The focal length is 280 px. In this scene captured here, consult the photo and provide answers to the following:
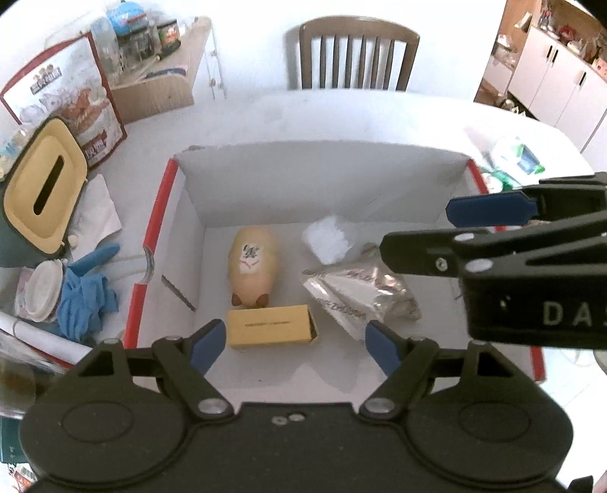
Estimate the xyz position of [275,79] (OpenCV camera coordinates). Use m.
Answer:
(-0.086, -0.679, 0.916)

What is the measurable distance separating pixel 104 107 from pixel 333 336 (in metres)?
0.436

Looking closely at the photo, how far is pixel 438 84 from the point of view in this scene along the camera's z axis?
0.987m

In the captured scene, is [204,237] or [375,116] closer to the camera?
[204,237]

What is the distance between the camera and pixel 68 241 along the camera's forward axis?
0.888 ft

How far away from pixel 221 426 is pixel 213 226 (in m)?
0.251

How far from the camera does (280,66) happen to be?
0.871 m

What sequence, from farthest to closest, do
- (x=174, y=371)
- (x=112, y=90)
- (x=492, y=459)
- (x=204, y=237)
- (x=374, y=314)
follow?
(x=112, y=90) > (x=204, y=237) > (x=374, y=314) > (x=174, y=371) > (x=492, y=459)

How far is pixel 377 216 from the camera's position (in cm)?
27.9

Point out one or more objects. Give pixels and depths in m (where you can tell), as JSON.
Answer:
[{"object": "yellow carton", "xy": [271, 325], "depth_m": 0.210}, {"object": "silver foil packet", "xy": [360, 292], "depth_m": 0.214}, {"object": "yellow tissue holder", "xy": [42, 197]}, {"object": "snack bag", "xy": [72, 102]}, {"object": "white plastic wad", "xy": [328, 240], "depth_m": 0.248}, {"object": "blue glove", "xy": [85, 300], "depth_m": 0.217}]

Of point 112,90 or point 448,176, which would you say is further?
point 112,90

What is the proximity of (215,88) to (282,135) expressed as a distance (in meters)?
0.503

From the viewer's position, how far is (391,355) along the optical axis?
0.097m

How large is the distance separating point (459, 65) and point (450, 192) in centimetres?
117.8

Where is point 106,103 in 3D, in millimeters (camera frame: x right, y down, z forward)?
(-285, -230, 302)

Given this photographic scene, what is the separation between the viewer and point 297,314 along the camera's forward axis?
0.703ft

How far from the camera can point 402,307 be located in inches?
8.59

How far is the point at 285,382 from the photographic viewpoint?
216 millimetres
